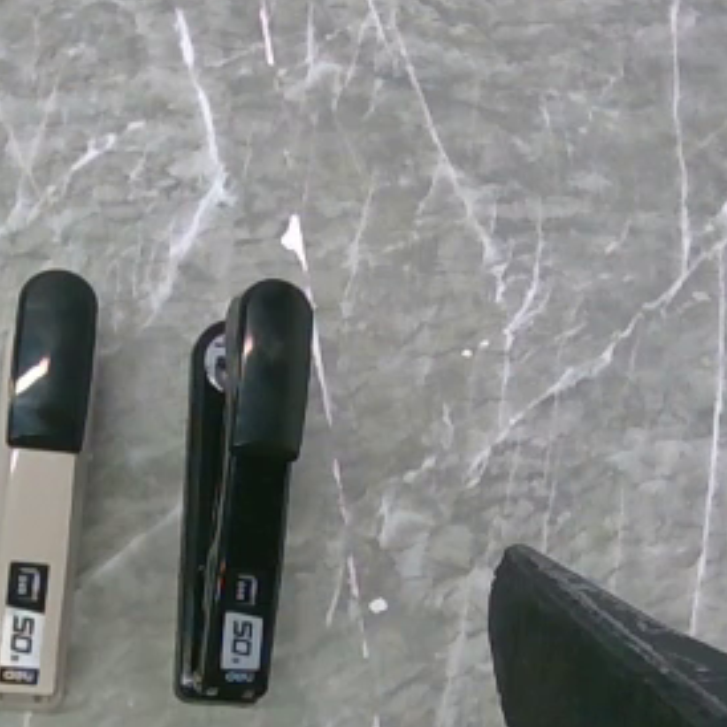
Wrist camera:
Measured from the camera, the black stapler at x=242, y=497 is 0.360 m away.
